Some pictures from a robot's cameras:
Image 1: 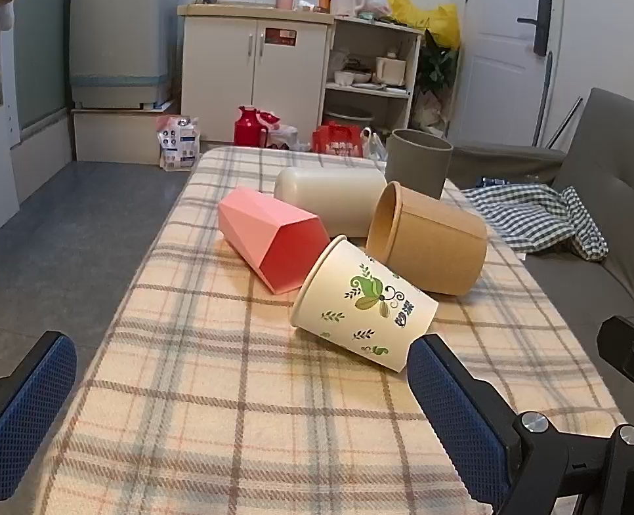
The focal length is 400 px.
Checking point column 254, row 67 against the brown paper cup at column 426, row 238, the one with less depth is the brown paper cup at column 426, row 238.
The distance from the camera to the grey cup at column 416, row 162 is 41 centimetres.
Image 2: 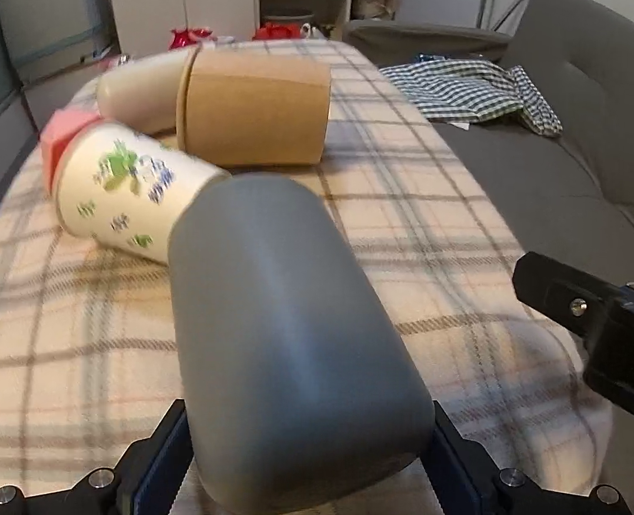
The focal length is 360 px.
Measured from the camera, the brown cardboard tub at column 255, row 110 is 20 centimetres away.
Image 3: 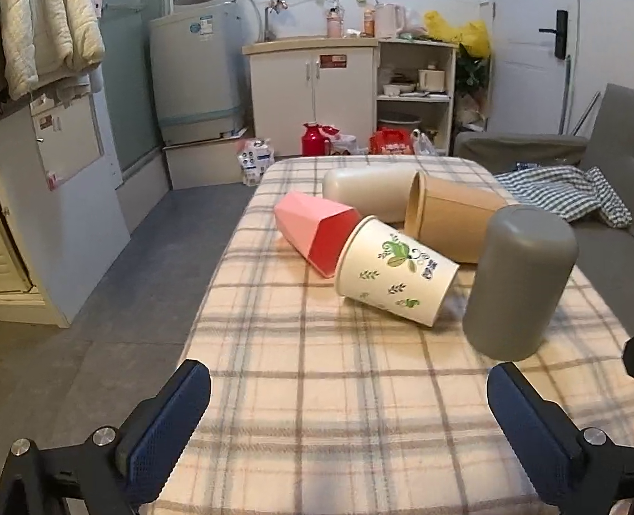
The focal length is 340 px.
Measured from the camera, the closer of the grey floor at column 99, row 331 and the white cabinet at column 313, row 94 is the grey floor.
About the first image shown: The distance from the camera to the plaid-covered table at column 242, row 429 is 21 centimetres.
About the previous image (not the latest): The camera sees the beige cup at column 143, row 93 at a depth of 24 centimetres.
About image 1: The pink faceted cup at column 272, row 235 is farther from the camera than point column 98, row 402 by 9 centimetres.
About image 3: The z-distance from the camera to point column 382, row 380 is 22 centimetres.
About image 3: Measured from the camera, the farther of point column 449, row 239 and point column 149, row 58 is point column 149, row 58.
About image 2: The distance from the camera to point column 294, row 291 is 9 centimetres.
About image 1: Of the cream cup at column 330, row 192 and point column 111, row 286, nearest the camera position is the cream cup at column 330, row 192.
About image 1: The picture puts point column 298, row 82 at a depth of 183 centimetres.
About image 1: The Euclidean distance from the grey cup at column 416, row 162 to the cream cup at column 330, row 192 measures 10 centimetres.
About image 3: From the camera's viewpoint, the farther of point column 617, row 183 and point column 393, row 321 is point column 617, row 183.
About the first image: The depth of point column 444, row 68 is 199 centimetres.
